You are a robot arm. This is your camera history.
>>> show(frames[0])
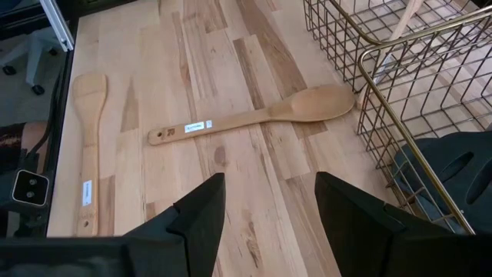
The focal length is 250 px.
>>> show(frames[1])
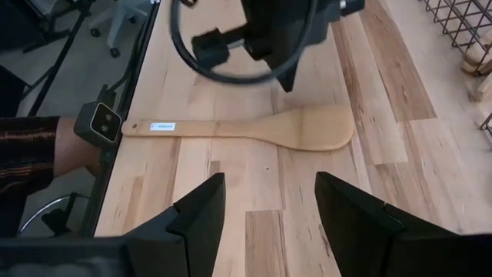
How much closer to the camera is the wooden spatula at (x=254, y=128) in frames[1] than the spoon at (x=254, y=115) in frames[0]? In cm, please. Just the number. 5.1
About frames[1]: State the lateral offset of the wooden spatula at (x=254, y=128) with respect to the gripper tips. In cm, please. left by 0.6
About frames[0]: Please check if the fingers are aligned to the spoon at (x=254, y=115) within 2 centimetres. no
